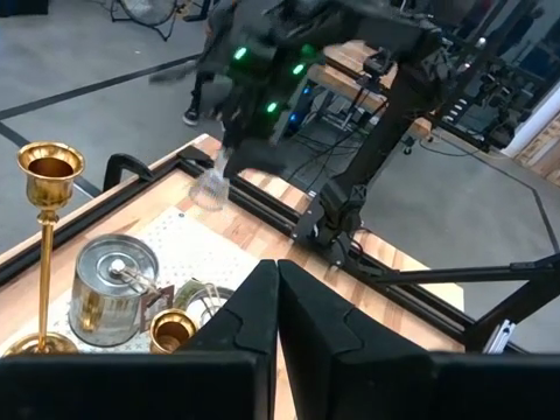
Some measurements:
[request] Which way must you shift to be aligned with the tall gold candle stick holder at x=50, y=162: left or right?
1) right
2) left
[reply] 2)
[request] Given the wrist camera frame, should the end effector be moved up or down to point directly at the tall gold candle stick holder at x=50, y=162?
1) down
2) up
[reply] 2)
